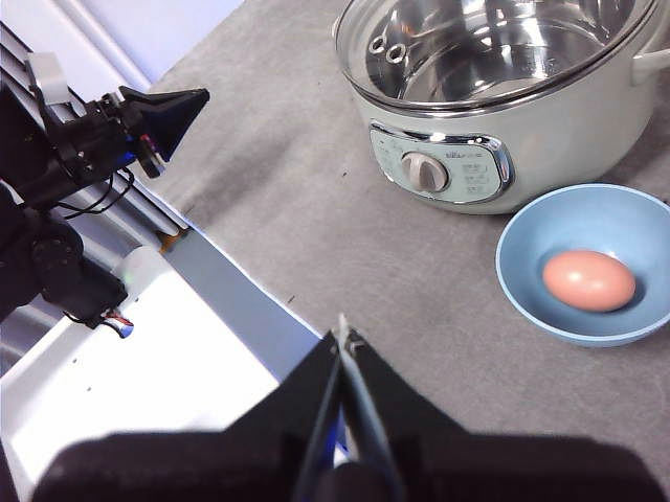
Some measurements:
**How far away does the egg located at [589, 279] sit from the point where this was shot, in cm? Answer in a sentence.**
The range from the camera to the egg located at [589, 279] is 32.5 cm.

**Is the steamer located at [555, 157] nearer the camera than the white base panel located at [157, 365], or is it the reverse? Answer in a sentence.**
Checking the steamer located at [555, 157] against the white base panel located at [157, 365], the one with less depth is the steamer.

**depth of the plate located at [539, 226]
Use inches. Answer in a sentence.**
The distance from the camera to the plate located at [539, 226] is 14.1 in.

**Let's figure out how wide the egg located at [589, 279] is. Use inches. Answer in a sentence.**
Measured across, the egg located at [589, 279] comes to 1.6 in.

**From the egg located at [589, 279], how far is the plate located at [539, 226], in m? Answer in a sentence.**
The plate located at [539, 226] lies at a distance from the egg located at [589, 279] of about 0.055 m.

